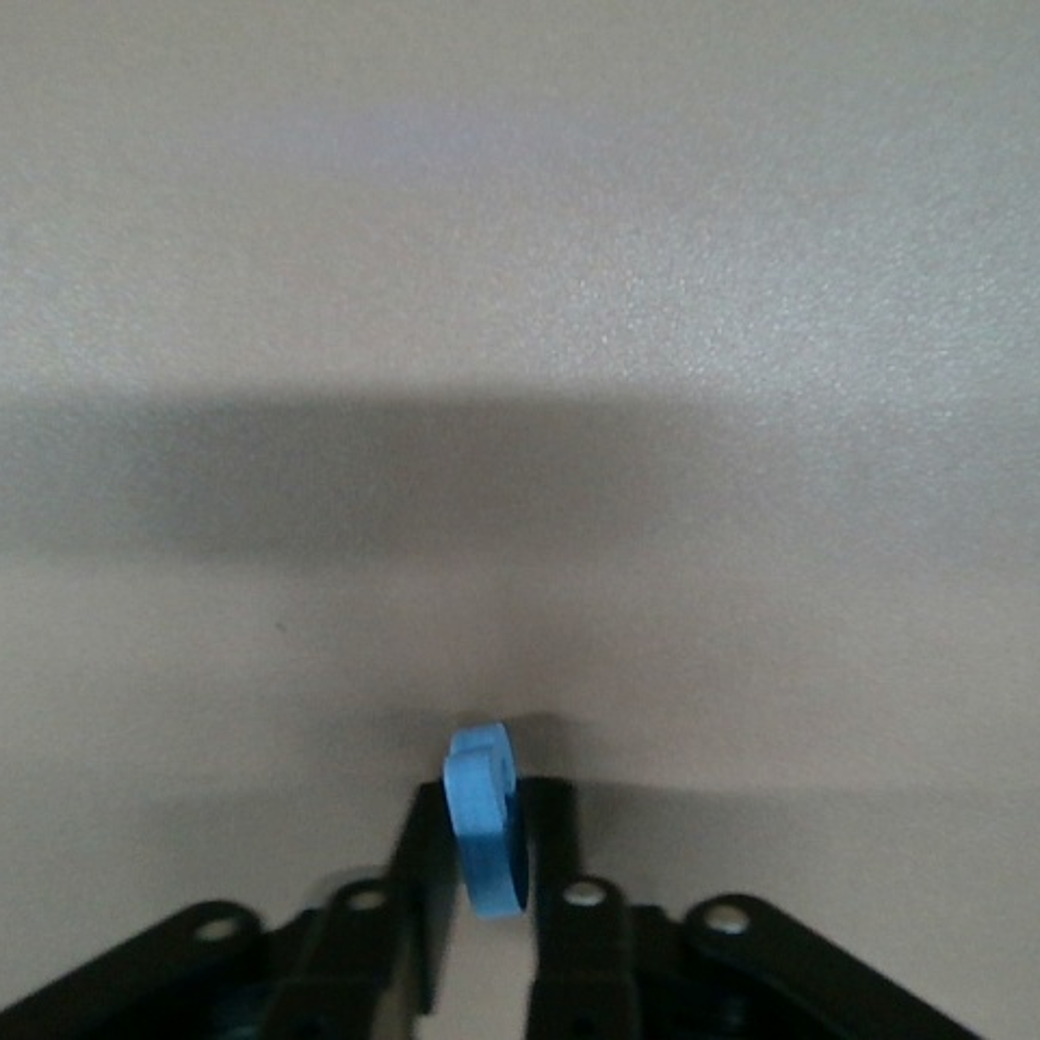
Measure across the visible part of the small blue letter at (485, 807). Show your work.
Real size ≈ 3.2 cm
Edge pixels: (472, 725), (504, 918)
Apparent size = sqrt((504 - 472)^2 + (918 - 725)^2) = 196 px
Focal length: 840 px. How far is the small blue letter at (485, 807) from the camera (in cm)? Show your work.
Distance from the camera = focal length * real size / apparent size = 840 * 3.2 / 196 = 13.7 cm
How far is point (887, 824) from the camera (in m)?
0.155
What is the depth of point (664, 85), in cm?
13.6
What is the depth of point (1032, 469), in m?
0.143
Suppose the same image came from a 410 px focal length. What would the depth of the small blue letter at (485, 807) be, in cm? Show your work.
Distance from the camera = focal length * real size / apparent size = 410 * 3.2 / 196 = 6.7 cm
